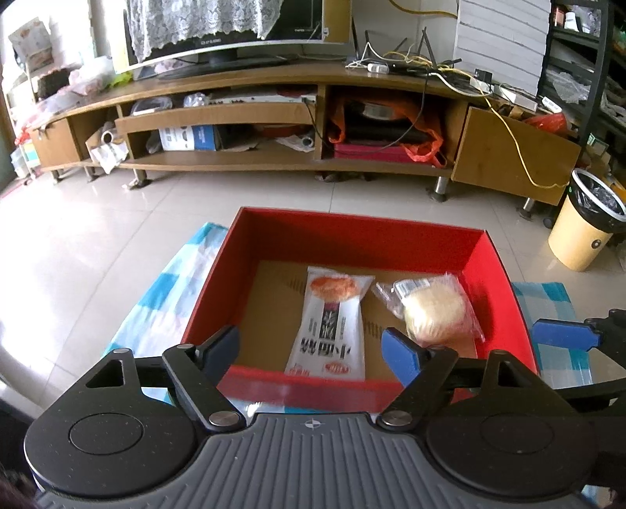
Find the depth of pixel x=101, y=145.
87.8 centimetres.
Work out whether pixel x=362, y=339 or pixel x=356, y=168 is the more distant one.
Pixel x=356, y=168.
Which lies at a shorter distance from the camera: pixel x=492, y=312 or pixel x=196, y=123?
Pixel x=492, y=312.
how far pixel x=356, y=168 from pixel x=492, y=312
65.4 centimetres.
